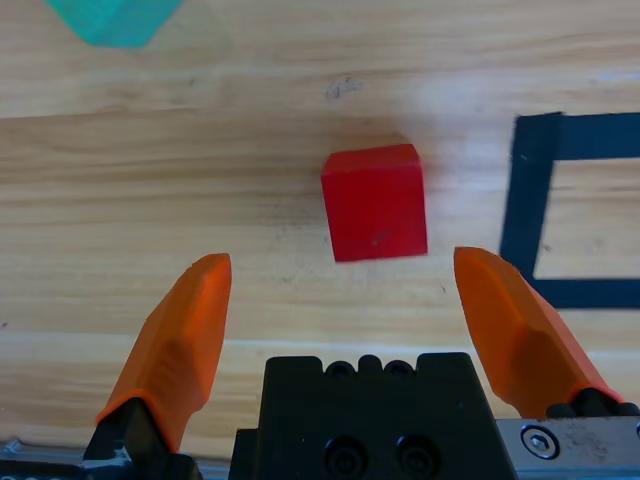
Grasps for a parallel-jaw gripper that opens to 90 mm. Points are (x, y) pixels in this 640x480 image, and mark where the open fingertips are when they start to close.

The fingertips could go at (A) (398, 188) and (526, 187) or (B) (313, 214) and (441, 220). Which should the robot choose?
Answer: B

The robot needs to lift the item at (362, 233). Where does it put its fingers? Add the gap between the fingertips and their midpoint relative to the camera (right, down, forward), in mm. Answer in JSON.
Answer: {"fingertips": [[310, 200], [443, 186]], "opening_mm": 62, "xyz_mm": [27, -23, 186]}

